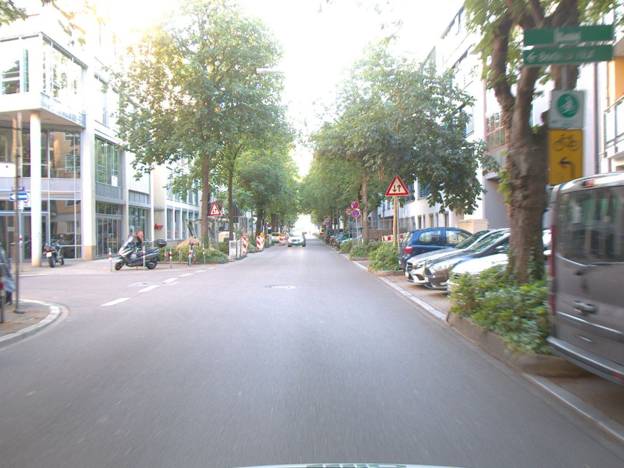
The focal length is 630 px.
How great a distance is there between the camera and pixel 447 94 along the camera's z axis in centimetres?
2197

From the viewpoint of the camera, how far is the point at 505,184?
30.6 feet

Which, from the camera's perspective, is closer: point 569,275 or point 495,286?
point 569,275

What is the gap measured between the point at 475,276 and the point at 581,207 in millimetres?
6119

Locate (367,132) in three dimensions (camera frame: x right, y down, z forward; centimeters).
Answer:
(177, -310, 2013)

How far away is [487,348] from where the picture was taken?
8334 millimetres

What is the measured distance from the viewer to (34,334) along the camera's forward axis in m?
9.79

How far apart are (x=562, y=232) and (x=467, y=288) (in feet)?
12.7

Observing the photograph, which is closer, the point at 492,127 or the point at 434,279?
the point at 434,279

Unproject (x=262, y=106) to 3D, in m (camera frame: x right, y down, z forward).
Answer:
(-2.36, -5.77, 29.88)

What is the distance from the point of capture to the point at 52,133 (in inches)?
1362

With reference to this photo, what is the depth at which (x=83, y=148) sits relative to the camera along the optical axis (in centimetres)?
3279

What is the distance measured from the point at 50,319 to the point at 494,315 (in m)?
7.62

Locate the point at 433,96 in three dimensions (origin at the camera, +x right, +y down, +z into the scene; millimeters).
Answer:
(4419, -4757, 22833)

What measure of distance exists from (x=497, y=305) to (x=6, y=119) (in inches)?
1075

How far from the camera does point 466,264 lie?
479 inches

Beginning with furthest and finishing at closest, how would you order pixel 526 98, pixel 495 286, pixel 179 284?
1. pixel 179 284
2. pixel 495 286
3. pixel 526 98

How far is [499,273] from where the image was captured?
10.6 metres

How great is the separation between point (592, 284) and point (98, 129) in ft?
106

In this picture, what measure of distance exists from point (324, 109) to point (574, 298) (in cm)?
3130

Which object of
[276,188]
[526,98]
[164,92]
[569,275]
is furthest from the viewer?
[276,188]

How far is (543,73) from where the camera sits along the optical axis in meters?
8.85

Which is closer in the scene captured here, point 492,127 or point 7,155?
point 492,127
